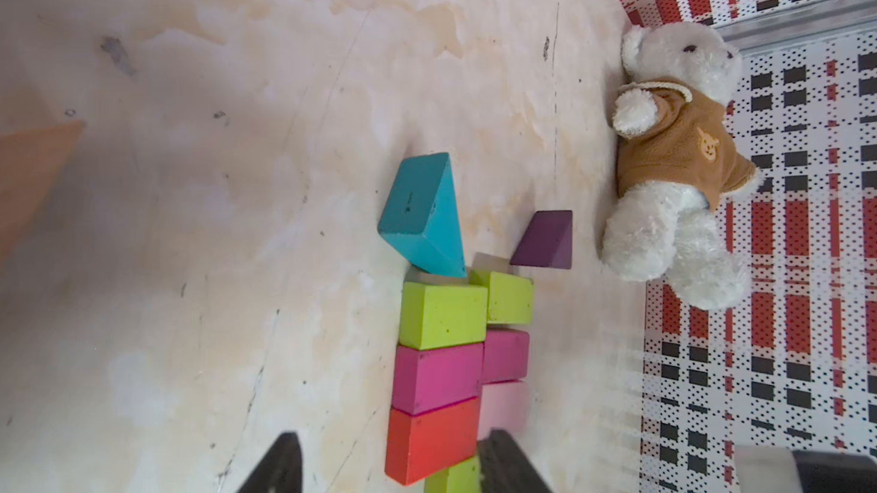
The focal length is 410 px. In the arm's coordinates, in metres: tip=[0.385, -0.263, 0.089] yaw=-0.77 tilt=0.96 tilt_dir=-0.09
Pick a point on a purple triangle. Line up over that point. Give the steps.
Purple triangle: pixel (545, 242)
Going straight down, the gripper lands at: (236, 387)
Gap right in the picture ~ 0.217 m
Gap up in the picture ~ 0.053 m
Picture right, in the arm's axes = (cos(yaw), sin(yaw)) = (cos(-0.77), sin(-0.77)) = (0.718, -0.696)
Picture up, in the arm's axes = (-sin(yaw), cos(yaw)) = (0.696, 0.718)
Move = gap right * picture right + gap up * picture up = 0.217 * (0.718, -0.696) + 0.053 * (0.696, 0.718) = (0.193, -0.113) m
Goal = tip + move = (0.385, -0.263) + (0.193, -0.113) = (0.578, -0.376) m
Distance to move = sqrt(0.193**2 + (-0.113)**2) = 0.224 m
Lined up already (within 0.02 m)? 0.224 >= 0.02, so no
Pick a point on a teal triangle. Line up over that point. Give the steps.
Teal triangle: pixel (421, 215)
Going straight down, the gripper lands at: (236, 387)
Gap right in the picture ~ 0.070 m
Gap up in the picture ~ 0.061 m
Picture right, in the arm's axes = (cos(yaw), sin(yaw)) = (cos(-0.77), sin(-0.77)) = (0.718, -0.696)
Picture up, in the arm's axes = (-sin(yaw), cos(yaw)) = (0.696, 0.718)
Move = gap right * picture right + gap up * picture up = 0.070 * (0.718, -0.696) + 0.061 * (0.696, 0.718) = (0.093, -0.005) m
Goal = tip + move = (0.385, -0.263) + (0.093, -0.005) = (0.478, -0.268) m
Distance to move = sqrt(0.093**2 + (-0.005)**2) = 0.093 m
Lined up already (within 0.02 m)? 0.093 >= 0.02, so no
